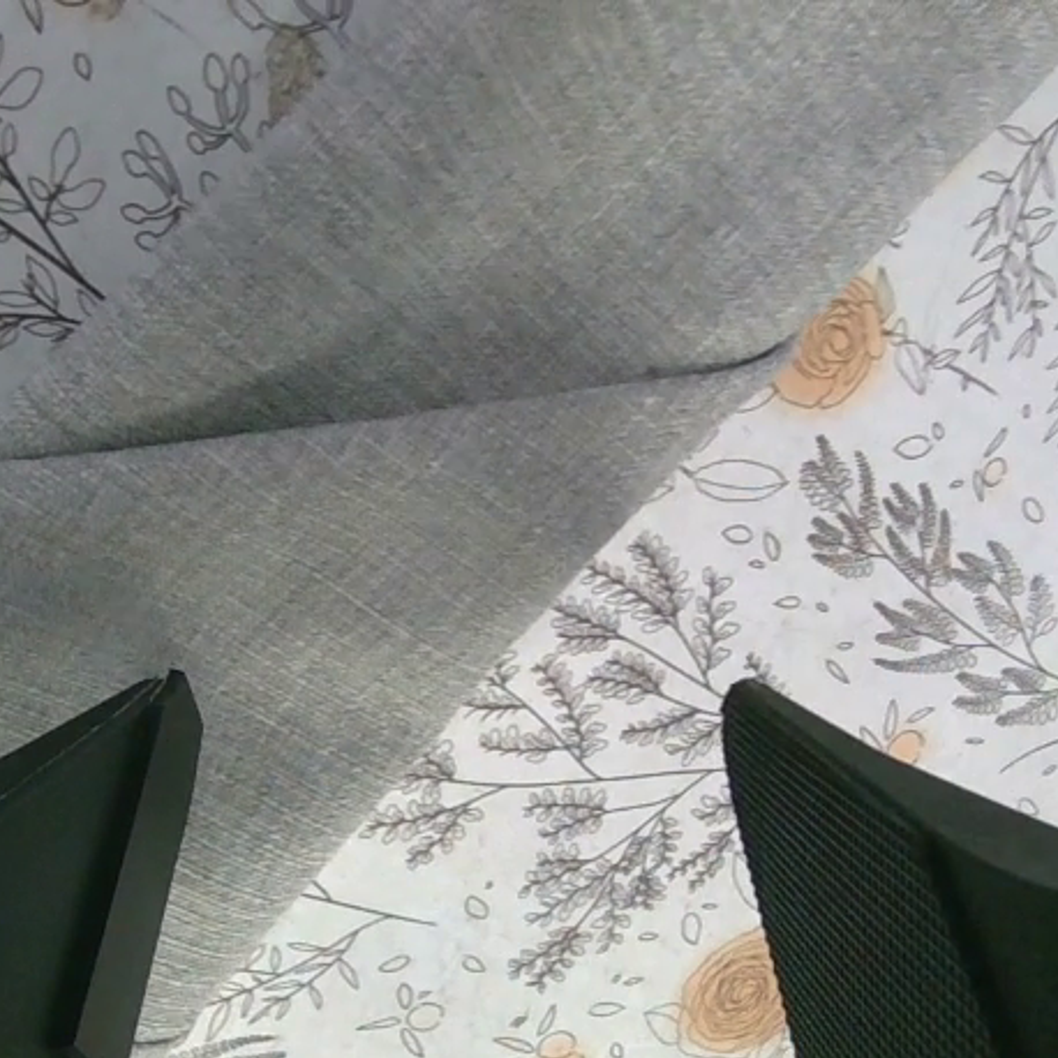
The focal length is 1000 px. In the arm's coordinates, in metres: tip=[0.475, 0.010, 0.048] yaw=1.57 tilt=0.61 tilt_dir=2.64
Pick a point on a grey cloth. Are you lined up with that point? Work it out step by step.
Grey cloth: at (301, 479)
Going straight down, the gripper lands at: (410, 632)
Gap right in the image ≈ -0.017 m
Gap up in the image ≈ 0.029 m
Image right, in the arm's axes = (cos(yaw), sin(yaw)) = (cos(1.57), sin(1.57)) = (0.001, 1.000)
Image up, in the arm's axes = (-sin(yaw), cos(yaw)) = (-1.000, 0.001)
Move = gap right × image right + gap up × image up = -0.017 × (0.001, 1.000) + 0.029 × (-1.000, 0.001) = (-0.029, -0.017) m
Goal = tip + move = (0.475, 0.010) + (-0.029, -0.017) = (0.446, -0.007) m
Length of the move = √((-0.029)² + (-0.017)²) = 0.034 m
Lined up (within 0.02 m)? 0.034 ≥ 0.02, so no
